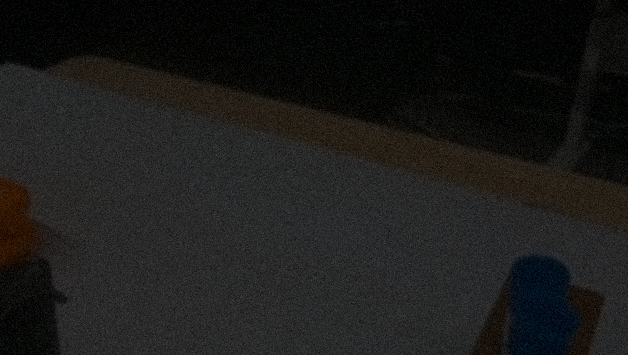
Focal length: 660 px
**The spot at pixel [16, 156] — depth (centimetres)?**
52.0 centimetres

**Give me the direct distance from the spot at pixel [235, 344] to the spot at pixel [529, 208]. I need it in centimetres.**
22.5 centimetres

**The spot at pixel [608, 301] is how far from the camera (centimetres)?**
35.9 centimetres

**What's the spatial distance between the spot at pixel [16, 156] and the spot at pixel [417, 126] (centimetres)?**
156.7 centimetres

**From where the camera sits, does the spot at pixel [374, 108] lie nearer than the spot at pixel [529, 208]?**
no

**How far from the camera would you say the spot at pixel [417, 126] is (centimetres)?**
198.6 centimetres

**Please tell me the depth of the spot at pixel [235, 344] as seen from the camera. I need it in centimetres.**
33.6 centimetres

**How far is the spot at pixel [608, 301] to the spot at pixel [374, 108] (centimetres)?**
164.3 centimetres

